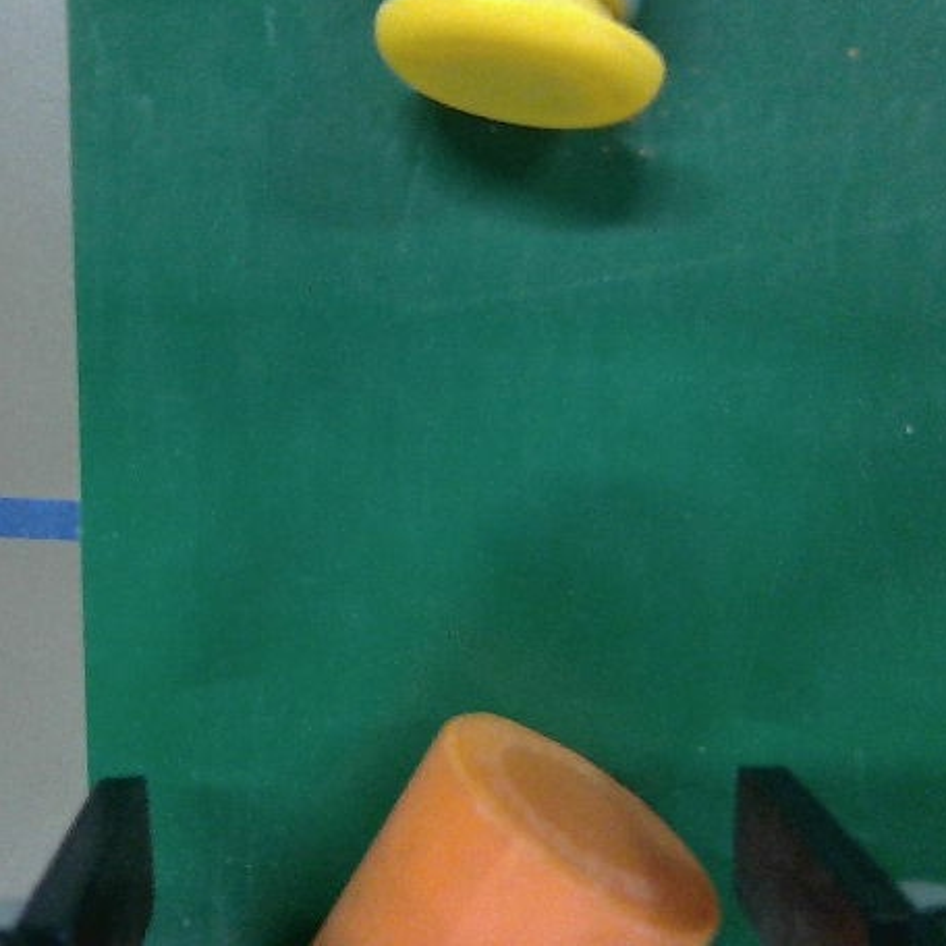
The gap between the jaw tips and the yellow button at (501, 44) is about 12 cm.
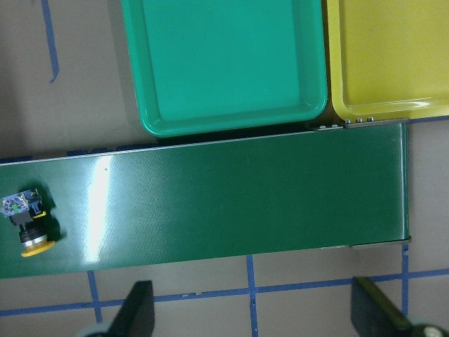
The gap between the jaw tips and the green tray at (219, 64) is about 35 cm.
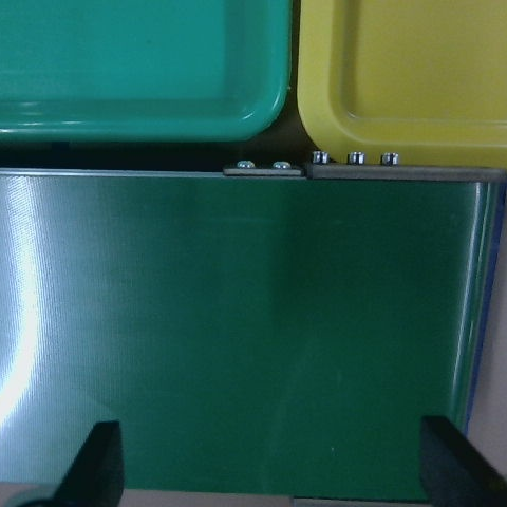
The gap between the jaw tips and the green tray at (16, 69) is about 22 cm.
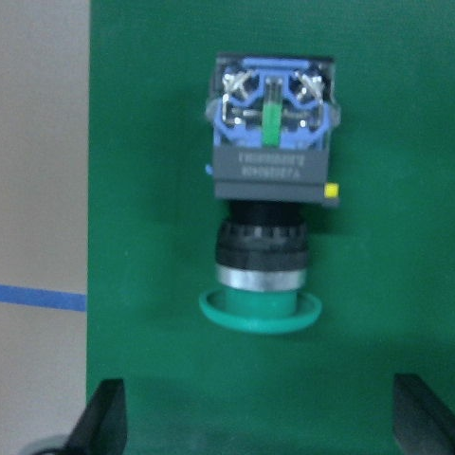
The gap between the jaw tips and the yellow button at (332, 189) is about 8 cm.
